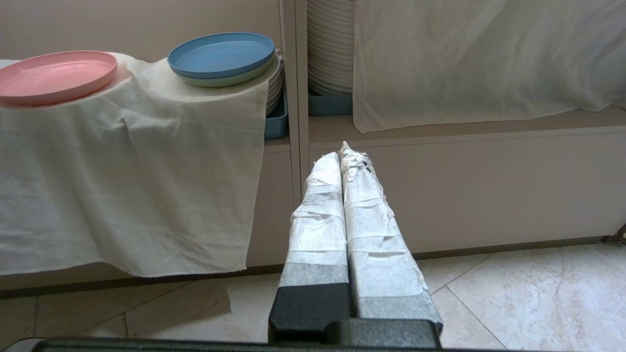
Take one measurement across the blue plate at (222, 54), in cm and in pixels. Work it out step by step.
Actual span ≈ 18.9 cm
Endpoints: (168, 63), (274, 47)
Apparent span = √((274 - 168)² + (63 - 47)²) = 107 px
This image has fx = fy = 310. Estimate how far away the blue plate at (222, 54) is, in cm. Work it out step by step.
Distance = focal length × actual span / apparent span = 310 × 18.9 / 107 = 54.8 cm
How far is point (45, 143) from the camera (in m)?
0.484
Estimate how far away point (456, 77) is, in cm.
56.8
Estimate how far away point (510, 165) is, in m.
0.618
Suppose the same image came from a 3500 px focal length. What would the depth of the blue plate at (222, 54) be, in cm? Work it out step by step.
Distance = focal length × actual span / apparent span = 3500 × 18.9 / 107 = 618.2 cm
